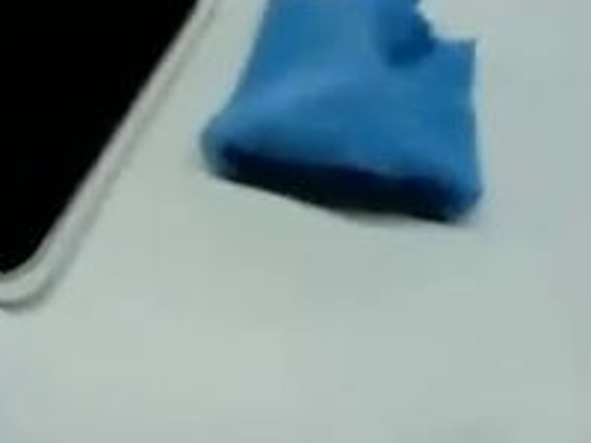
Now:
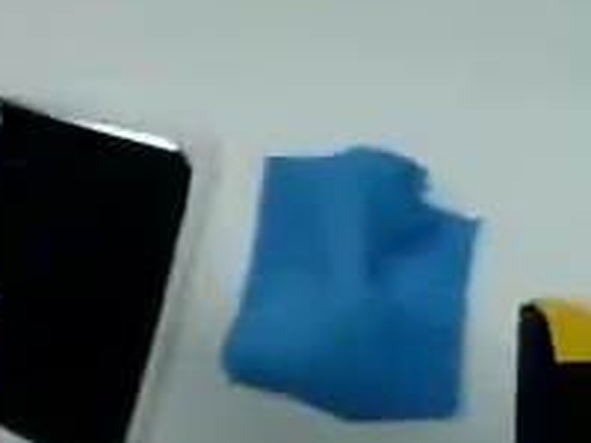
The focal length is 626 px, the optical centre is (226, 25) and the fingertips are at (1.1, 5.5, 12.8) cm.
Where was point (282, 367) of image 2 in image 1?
[275, 139]
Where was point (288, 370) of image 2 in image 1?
[281, 143]
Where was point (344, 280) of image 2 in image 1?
[351, 59]
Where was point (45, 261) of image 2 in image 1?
[14, 66]
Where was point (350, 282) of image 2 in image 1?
[357, 61]
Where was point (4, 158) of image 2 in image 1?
out of view
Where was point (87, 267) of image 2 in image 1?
[63, 64]
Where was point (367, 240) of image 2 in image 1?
[376, 32]
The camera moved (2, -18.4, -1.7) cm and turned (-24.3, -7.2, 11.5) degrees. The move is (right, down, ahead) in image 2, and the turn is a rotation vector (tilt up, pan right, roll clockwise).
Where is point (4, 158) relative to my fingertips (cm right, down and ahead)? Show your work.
Same point in image 1: out of view, so can't triangulate
Depth by eye ≈ 28.8 cm
Right of the camera ≈ -10.9 cm
Down from the camera ≈ 6.5 cm
Offset = (right, down, depth) - fingertips = (-10.9, 6.5, 28.8) - (1.1, 5.5, 12.8) = (-12.0, 1.0, 16.0) cm
If I closed now, would that point be between the fingertips? no
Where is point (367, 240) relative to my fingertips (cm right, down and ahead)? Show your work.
Same point in image 1: (376, 32)
Lens distortion: large, but it has little effect on this depth
With the camera's turn undone = (376, 32) rotated by (24.3, 7.2, -11.5) degrees = (452, -299)
Disparity in y = -299 - 240 = -539 px
Pixels from centre = -299 - 25 = -324 px
Depth = (focal length · move down - pixels from centre · move ahead) / disparity = (626 · (-18.4) - (-324) · (-1.7)) / (-539) = (-11518.4 - 550.8) / (-539) = -12069.2 / (-539) = 22.4 cm
Right of the camera ≈ 5.4 cm
Down from the camera ≈ 8.2 cm
Offset = (right, down, depth) - fingertips = (5.4, 8.2, 22.4) - (1.1, 5.5, 12.8) = (4.3, 2.7, 9.6) cm
If I closed now, would that point be between the fingertips? no
